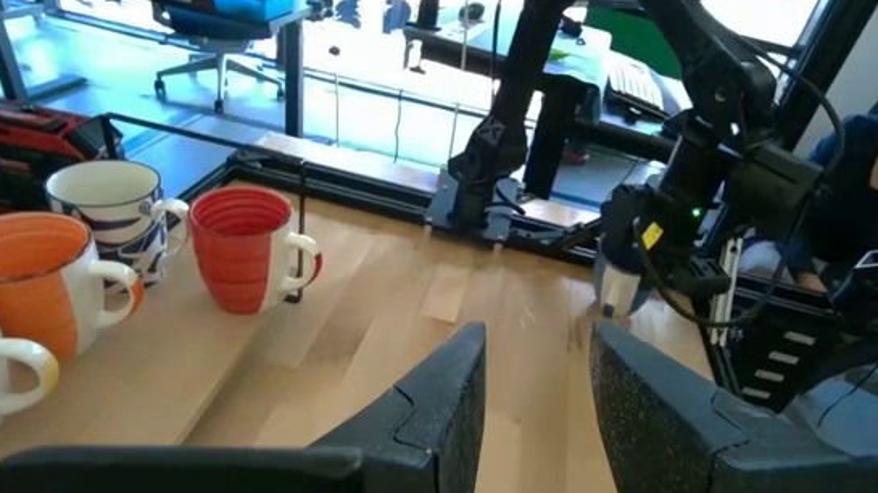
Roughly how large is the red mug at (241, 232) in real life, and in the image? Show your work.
True size ≈ 11.9 cm
Endpoints: (216, 190), (281, 298)
Size in the image = sqrt((281 - 216)^2 + (298 - 190)^2) = 126 px
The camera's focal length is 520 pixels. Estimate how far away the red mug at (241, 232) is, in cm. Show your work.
Distance = focal length * true size / size in the image = 520 * 11.9 / 126 = 49.1 cm
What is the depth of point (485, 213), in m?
0.779
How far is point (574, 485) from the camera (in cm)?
48.6
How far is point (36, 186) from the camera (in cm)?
169.6
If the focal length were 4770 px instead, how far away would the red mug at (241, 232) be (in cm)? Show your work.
Distance = focal length * true size / size in the image = 4770 * 11.9 / 126 = 450.5 cm
